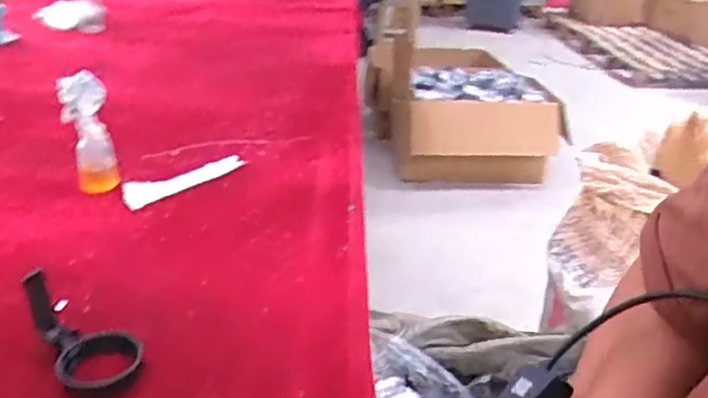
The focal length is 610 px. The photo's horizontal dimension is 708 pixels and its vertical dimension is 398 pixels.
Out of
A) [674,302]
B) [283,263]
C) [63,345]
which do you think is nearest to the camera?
[674,302]

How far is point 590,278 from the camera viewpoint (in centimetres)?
109.1

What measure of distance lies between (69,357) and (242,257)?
262 mm

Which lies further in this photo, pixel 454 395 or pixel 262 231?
pixel 454 395

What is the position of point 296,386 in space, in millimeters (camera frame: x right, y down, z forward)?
(-53, 171, 561)

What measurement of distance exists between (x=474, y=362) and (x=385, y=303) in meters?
1.53

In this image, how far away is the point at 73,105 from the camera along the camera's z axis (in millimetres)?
895

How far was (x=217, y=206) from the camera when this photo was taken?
2.953ft

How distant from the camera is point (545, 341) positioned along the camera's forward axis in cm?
101.8

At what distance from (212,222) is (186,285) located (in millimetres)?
158

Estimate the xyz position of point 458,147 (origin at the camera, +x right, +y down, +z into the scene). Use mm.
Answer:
(467, -229, 2753)

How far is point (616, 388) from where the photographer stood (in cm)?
35.4

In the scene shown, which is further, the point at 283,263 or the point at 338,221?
the point at 338,221

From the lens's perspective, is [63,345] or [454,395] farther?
[454,395]

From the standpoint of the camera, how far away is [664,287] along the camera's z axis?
348mm

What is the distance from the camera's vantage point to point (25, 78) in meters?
1.37

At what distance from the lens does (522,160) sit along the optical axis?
9.204 ft

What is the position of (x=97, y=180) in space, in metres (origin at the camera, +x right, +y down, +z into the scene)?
(-0.389, -0.027, 0.931)

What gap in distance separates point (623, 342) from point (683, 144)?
93.9 cm

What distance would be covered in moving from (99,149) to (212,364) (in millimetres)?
460

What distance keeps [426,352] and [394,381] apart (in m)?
0.09

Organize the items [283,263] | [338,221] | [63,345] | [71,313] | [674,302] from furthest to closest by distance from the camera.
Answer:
1. [338,221]
2. [283,263]
3. [71,313]
4. [63,345]
5. [674,302]

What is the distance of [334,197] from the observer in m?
0.94
